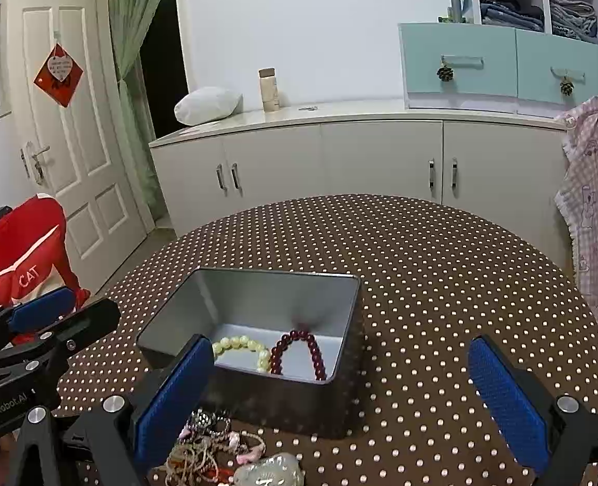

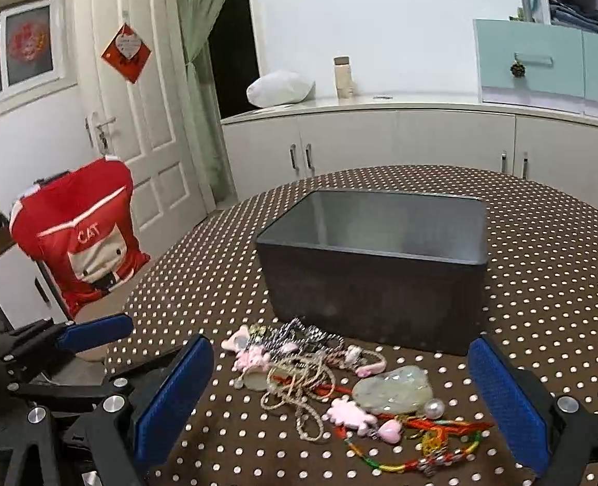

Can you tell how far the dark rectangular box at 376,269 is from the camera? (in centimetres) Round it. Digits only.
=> 17
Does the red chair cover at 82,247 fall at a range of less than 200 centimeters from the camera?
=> Yes
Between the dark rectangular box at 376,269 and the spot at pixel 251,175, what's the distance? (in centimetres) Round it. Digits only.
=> 125
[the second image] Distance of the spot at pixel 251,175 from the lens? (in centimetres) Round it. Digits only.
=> 135
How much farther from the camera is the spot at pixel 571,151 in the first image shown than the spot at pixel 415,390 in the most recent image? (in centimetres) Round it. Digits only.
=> 50
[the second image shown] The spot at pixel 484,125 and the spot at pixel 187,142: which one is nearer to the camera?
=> spot at pixel 484,125
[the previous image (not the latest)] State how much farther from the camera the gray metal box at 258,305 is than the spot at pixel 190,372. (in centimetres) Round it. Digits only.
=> 17
